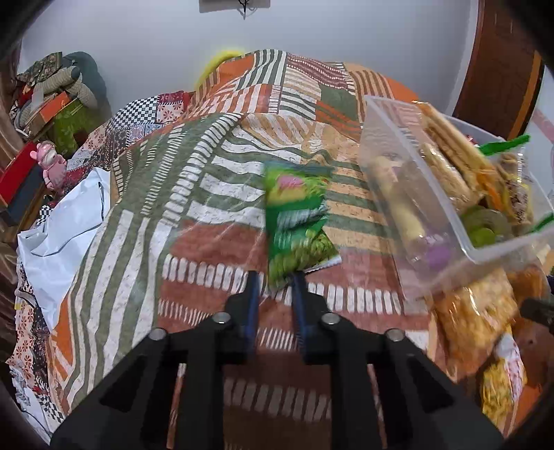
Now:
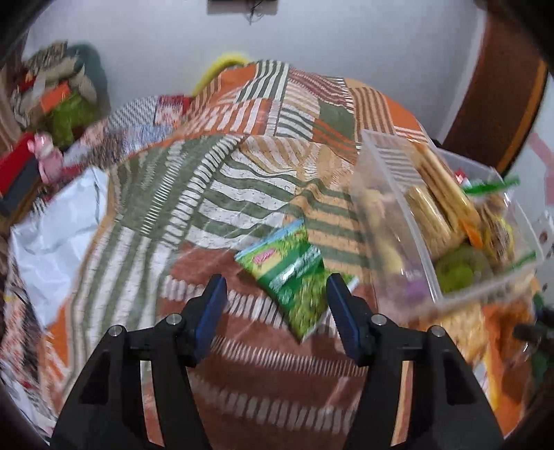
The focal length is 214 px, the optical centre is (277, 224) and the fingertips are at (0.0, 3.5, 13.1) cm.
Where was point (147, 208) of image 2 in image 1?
[147, 189]
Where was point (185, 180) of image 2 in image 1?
[185, 157]
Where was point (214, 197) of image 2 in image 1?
[216, 172]
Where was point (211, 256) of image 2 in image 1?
[214, 231]
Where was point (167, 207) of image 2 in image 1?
[167, 185]
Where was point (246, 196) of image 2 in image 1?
[249, 169]
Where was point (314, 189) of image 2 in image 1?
[320, 159]
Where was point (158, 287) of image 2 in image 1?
[157, 268]
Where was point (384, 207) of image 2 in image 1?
[396, 172]
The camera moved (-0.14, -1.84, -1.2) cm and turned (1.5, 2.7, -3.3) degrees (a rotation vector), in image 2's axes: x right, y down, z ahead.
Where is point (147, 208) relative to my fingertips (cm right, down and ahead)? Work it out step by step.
Match in image 1: (147, 189)
Lens distortion: too large to triangulate
Depth ~ 16.2 cm
Right of the camera ~ -11.5 cm
Down from the camera ~ -1.4 cm
Offset = (right, down, depth) - fingertips = (-11.5, -1.4, 16.2) - (0.0, 3.5, 13.1) = (-11.5, -4.9, 3.1) cm
Would closing now pinch that exact spot? no
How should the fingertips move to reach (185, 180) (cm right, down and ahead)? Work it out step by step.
Match in image 1: (185, 157)
Lens distortion: too large to triangulate
Depth ~ 16.9 cm
Right of the camera ~ -7.9 cm
Down from the camera ~ -3.7 cm
Offset = (right, down, depth) - fingertips = (-7.9, -3.7, 16.9) - (0.0, 3.5, 13.1) = (-7.9, -7.2, 3.8) cm
Would closing now pinch that exact spot? no
